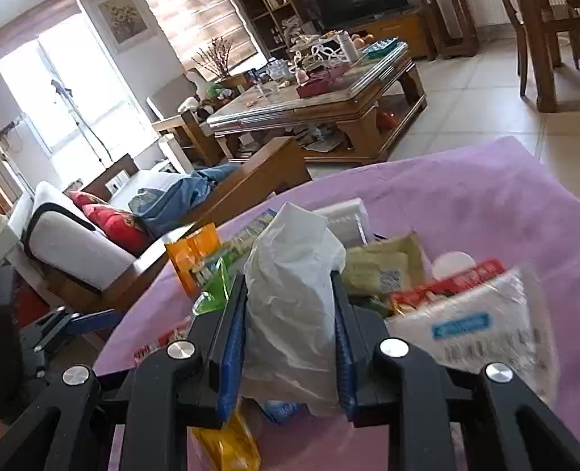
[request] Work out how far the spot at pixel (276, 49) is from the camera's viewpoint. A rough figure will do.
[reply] The spot at pixel (276, 49) appears at a camera distance of 3.9m.
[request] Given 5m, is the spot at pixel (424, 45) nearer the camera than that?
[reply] Yes
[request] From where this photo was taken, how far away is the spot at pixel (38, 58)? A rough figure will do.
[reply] The camera sees the spot at pixel (38, 58) at a depth of 2.4m.
